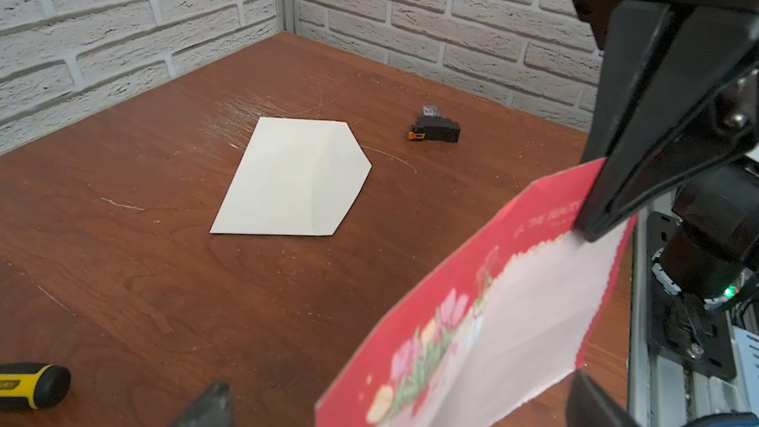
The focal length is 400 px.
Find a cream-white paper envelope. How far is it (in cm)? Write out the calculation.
Pixel: (302, 169)
Edge pixels: (235, 174), (363, 182)
Apparent size = sqrt((363 - 235)^2 + (182 - 174)^2) = 128 px
True size: about 15.7 cm
Distance = focal length * true size / apparent size = 400 * 15.7 / 128 = 49.1 cm
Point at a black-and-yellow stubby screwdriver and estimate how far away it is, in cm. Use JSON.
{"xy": [16, 386], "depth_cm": 27.2}
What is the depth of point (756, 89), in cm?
13.5
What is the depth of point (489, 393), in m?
0.165
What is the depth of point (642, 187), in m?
0.155
